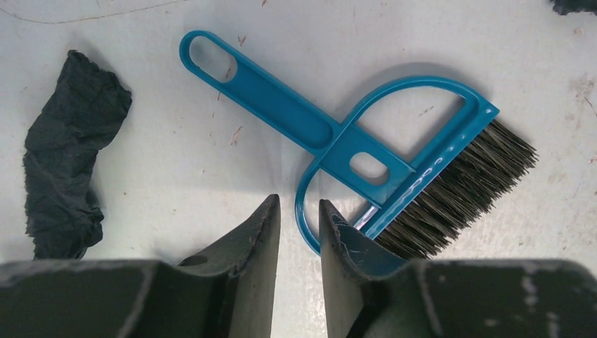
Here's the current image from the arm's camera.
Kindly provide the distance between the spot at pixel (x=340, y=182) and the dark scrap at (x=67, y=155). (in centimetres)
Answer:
13.0 cm
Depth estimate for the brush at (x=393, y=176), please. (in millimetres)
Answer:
146 mm
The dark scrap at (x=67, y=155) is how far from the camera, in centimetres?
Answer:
14.0 cm
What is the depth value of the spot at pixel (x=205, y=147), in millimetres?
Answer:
151 mm
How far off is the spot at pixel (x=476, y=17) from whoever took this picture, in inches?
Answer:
4.7 in
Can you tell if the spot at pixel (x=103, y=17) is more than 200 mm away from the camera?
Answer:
no
